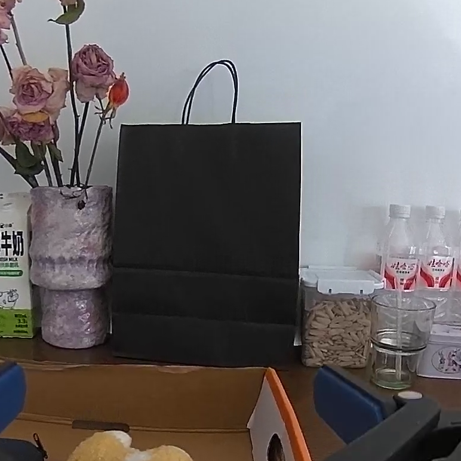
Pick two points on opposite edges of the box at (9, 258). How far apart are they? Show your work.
Actual size ~ 23.0 cm
Edges: (7, 193), (13, 336)
Size in the image = sqrt((13 - 7)**2 + (336 - 193)**2) = 143 px
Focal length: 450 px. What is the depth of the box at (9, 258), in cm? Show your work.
Distance = focal length * actual size / size in the image = 450 * 23.0 / 143 = 72.4 cm
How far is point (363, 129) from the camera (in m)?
0.612
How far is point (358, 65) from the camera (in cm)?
59.8
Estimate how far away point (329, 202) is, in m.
0.644
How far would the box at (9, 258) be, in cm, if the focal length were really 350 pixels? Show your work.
Distance = focal length * actual size / size in the image = 350 * 23.0 / 143 = 56.3 cm
